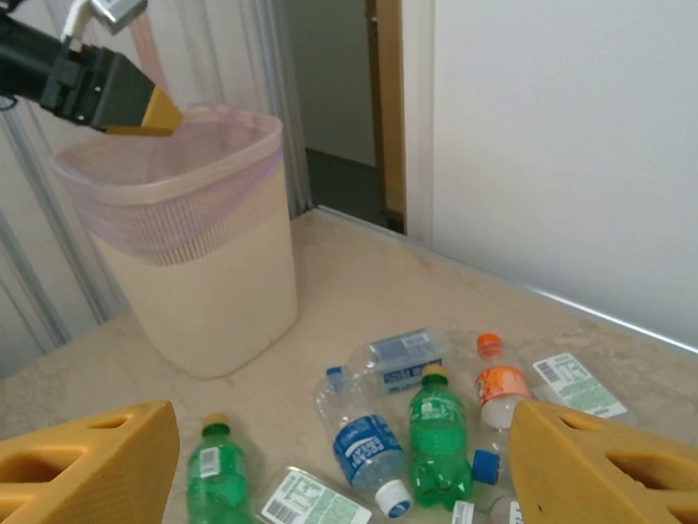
larger camera distance the bin @ (200, 269) or the spot at pixel (414, 283) ... The spot at pixel (414, 283)
lens-to-spot at pixel (238, 26) distance ... 33 inches
the spot at pixel (458, 371) z-depth ... 24 inches
the spot at pixel (338, 88) depth value ... 116 inches
the spot at pixel (373, 394) observed depth ... 23 inches
the spot at pixel (325, 141) camera distance ... 130 inches
